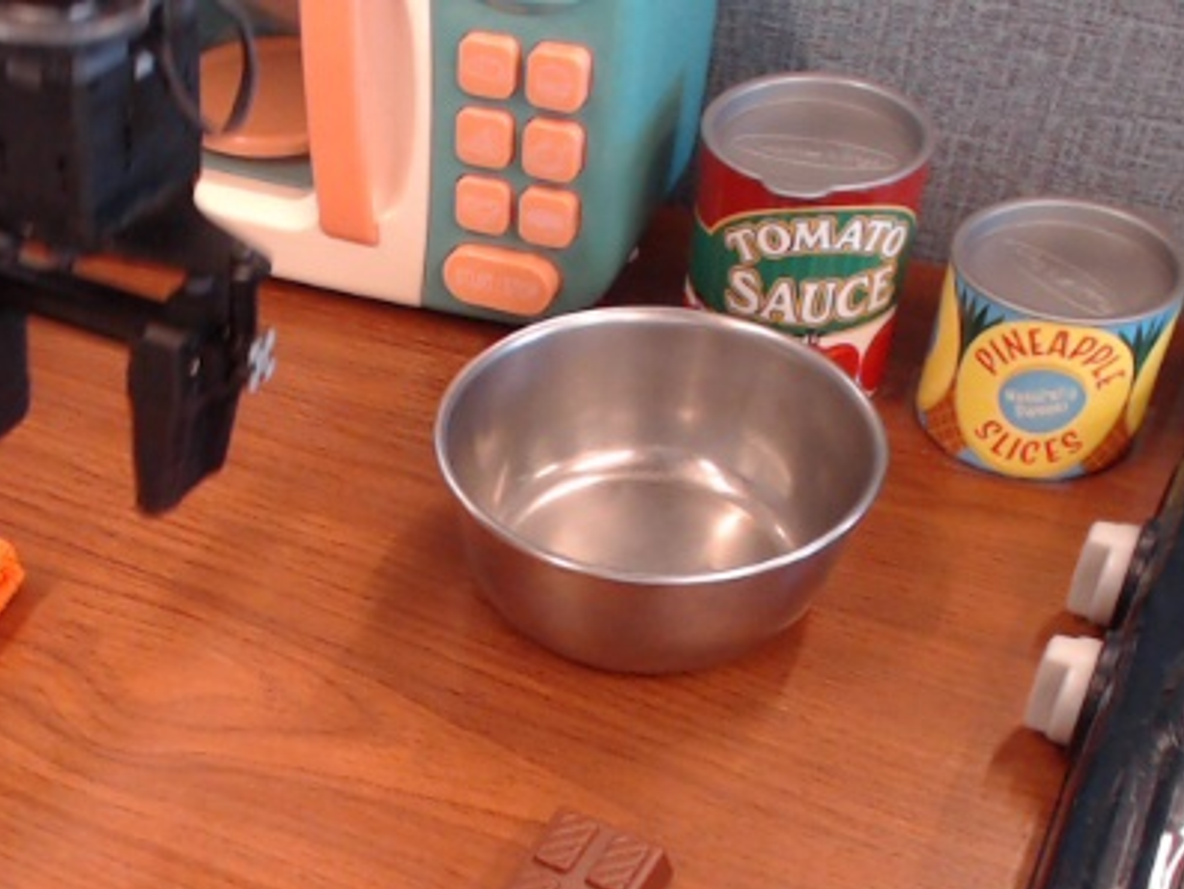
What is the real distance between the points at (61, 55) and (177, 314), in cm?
5.9
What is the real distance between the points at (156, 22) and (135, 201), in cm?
3.8
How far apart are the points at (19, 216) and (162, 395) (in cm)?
4.9
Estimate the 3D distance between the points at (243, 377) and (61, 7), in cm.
8.3
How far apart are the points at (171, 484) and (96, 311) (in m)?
0.042
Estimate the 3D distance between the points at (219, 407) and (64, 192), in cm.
6.3
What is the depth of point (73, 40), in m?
0.360
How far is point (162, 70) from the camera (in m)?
0.392
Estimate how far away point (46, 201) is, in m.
0.390
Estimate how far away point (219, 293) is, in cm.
39.7
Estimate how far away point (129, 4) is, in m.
0.373
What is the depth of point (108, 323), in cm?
41.0
